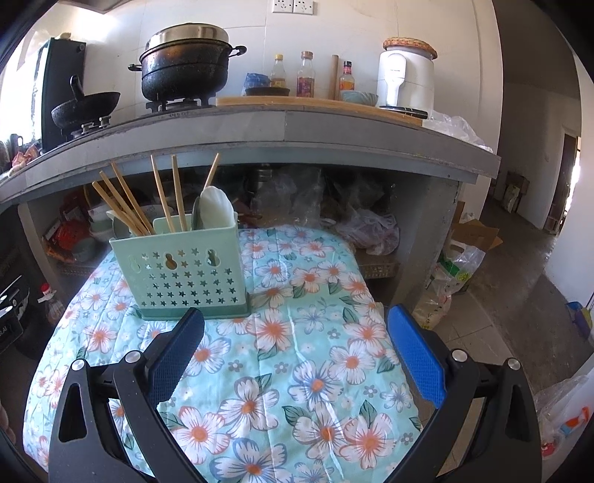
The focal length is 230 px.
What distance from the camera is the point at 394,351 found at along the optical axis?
28.3 centimetres

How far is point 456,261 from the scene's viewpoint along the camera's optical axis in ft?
2.276

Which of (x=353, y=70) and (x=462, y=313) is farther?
(x=462, y=313)

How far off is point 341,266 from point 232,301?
0.734ft

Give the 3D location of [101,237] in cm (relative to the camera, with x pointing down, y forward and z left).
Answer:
(-3.3, 63.9, 73.4)

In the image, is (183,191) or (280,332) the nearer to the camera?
(280,332)

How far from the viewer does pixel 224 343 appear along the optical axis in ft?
0.881

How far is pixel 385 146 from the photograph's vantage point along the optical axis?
1.293 feet

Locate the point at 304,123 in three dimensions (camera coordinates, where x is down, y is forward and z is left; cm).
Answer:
(-21.5, 36.3, -1.7)

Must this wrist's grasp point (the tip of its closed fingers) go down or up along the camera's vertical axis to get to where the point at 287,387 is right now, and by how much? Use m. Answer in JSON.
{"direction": "down", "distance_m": 0.128}

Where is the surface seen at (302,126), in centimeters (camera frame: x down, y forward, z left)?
(-21.1, 36.4, -1.3)

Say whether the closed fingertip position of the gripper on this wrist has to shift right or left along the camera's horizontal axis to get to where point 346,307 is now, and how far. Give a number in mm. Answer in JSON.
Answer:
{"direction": "right", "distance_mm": 82}

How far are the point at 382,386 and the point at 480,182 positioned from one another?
1537 mm

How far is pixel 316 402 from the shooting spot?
8.37 inches

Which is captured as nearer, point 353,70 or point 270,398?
point 270,398

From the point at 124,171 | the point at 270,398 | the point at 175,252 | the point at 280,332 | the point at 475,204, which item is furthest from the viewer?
the point at 475,204

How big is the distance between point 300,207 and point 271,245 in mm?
228

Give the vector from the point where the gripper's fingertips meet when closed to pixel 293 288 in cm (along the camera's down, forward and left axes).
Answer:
(3.2, 23.2, 0.2)

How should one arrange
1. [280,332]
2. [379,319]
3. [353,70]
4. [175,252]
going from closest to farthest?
[175,252], [280,332], [379,319], [353,70]

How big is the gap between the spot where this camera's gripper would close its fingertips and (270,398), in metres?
0.162

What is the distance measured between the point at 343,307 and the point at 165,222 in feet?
0.989

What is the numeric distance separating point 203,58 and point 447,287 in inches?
43.67

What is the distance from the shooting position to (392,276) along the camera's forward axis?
69.4cm

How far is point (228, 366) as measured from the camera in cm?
24.3

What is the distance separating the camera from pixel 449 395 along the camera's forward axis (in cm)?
4.5

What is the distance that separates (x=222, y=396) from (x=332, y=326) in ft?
0.590

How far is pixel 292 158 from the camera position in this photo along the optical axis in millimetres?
438
